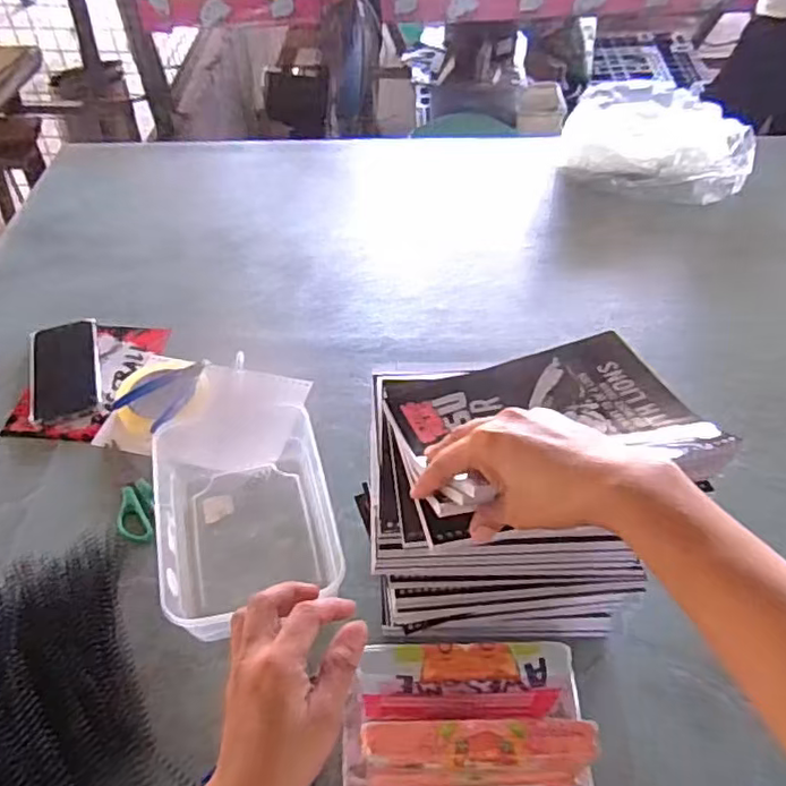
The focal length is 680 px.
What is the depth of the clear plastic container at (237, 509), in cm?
65.9
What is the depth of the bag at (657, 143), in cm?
104.9
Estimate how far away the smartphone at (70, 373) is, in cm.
82.3
